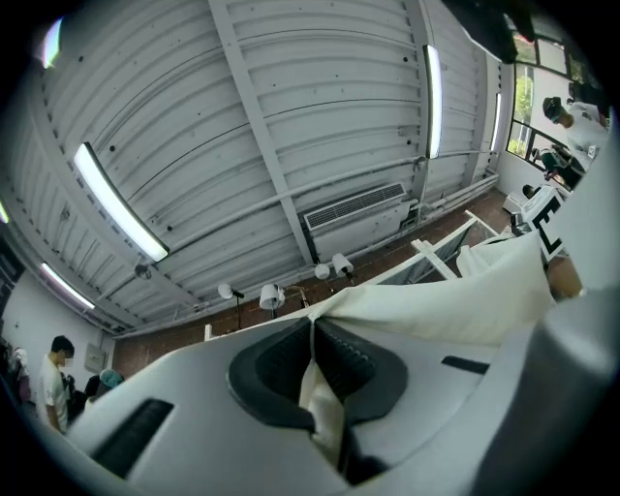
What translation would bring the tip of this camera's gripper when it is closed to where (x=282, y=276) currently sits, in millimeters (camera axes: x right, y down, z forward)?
(-351, 306, 1725)

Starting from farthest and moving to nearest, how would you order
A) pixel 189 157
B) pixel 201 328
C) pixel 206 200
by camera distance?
1. pixel 201 328
2. pixel 206 200
3. pixel 189 157

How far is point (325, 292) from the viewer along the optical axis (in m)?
1.730

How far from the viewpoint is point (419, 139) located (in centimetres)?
133.9

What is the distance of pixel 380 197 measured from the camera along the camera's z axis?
4.796 ft

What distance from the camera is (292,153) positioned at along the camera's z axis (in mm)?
1167

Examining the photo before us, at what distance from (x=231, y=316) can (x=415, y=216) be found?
301.1 cm

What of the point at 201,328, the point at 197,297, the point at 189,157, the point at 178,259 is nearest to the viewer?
the point at 189,157

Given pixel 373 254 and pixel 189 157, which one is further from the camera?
pixel 373 254

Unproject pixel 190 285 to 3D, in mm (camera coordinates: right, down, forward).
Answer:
(-1752, 542, 1774)

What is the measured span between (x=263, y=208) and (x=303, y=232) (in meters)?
0.499

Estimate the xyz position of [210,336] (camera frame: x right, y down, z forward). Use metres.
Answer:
(-0.803, 0.720, 0.953)

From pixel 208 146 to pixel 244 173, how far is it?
1.262 ft

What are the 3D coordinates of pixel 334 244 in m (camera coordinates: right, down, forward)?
(0.294, -0.047, 1.660)

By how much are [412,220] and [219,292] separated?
8.716ft

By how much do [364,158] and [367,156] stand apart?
0.042m

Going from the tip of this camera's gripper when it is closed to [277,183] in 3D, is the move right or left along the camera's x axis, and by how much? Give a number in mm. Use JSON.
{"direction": "left", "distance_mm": 269}

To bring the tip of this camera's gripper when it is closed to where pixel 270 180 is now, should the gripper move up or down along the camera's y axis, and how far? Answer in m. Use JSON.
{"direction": "up", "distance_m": 0.695}

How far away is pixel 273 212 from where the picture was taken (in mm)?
1517

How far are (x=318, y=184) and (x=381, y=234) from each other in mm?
1117

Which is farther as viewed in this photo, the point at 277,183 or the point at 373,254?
the point at 373,254

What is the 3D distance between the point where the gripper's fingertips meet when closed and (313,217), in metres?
1.360

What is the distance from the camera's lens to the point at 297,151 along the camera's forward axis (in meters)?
1.169

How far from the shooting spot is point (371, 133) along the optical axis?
47.38 inches

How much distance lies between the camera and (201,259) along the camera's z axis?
1.575 metres

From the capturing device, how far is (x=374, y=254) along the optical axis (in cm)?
190.0

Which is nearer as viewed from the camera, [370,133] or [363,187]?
[370,133]
